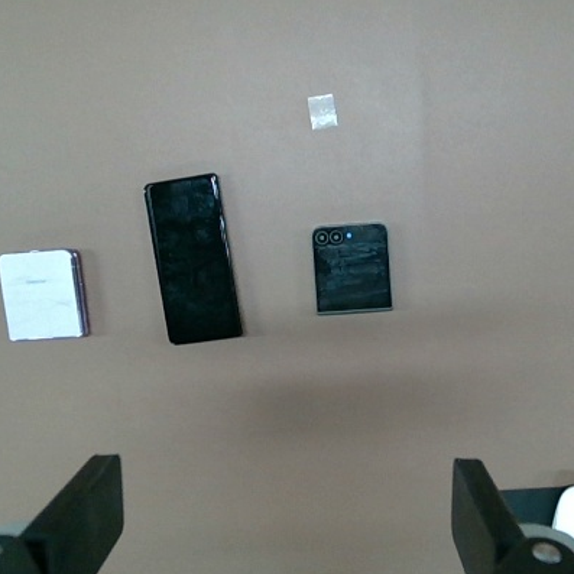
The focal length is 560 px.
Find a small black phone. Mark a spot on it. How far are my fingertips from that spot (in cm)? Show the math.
Where the fingertips would meet: at (288, 471), depth ≈ 16.4 cm
Small black phone: at (182, 206), depth ≈ 53.2 cm
Ahead = object depth - fingertip depth = 53.2 - 16.4 = 36.8 cm
Right of the fingertips ≈ -12.4 cm
Down from the fingertips ≈ -11.3 cm
Straight-line distance = √(ahead² + right² + down²) = √(36.8² + (-12.4)² + (-11.3)²) = 40.4 cm
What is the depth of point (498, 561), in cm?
11.0
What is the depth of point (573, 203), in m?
0.52
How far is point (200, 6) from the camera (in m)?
0.52
